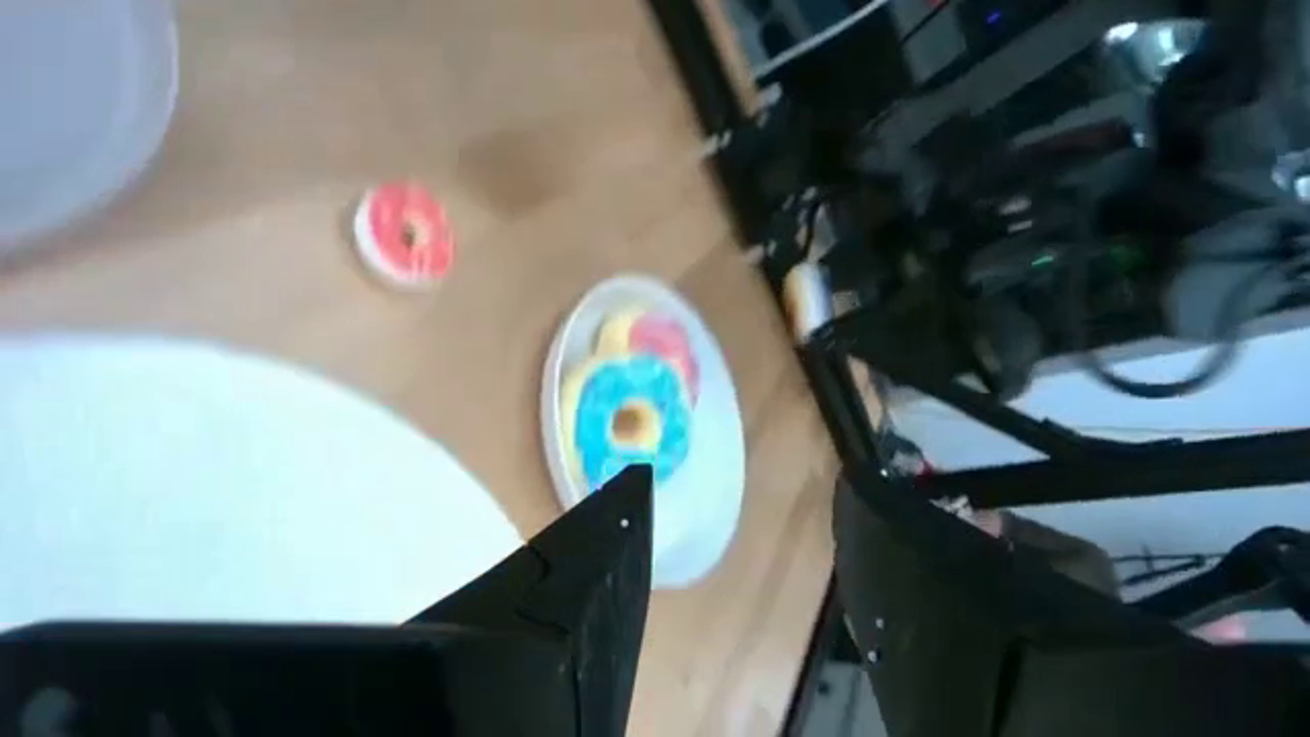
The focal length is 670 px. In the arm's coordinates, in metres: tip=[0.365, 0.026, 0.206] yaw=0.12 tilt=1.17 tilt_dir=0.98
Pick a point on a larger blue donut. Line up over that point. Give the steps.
Larger blue donut: pixel (639, 377)
Where the gripper would land: (161, 578)
Gap right in the picture ≈ 0.177 m
Gap up in the picture ≈ 0.123 m
Picture right, in the arm's axes = (cos(yaw), sin(yaw)) = (cos(0.12), sin(0.12)) = (0.993, 0.120)
Picture up, in the arm's axes = (-sin(yaw), cos(yaw)) = (-0.120, 0.993)
Move = gap right · picture right + gap up · picture up = 0.177 · (0.993, 0.120) + 0.123 · (-0.120, 0.993) = (0.161, 0.143) m
Goal = tip + move = (0.365, 0.026) + (0.161, 0.143) = (0.526, 0.169) m
Length of the move = √(0.161² + 0.143²) = 0.215 m
Lined up already (within 0.02 m)? 0.215 ≥ 0.02, so no
